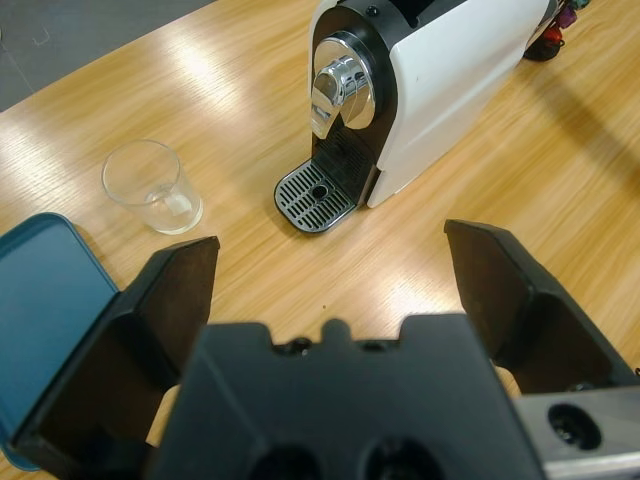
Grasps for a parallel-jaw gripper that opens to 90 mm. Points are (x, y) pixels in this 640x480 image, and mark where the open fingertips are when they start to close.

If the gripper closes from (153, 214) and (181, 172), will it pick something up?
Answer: No

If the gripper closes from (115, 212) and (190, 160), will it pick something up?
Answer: Yes

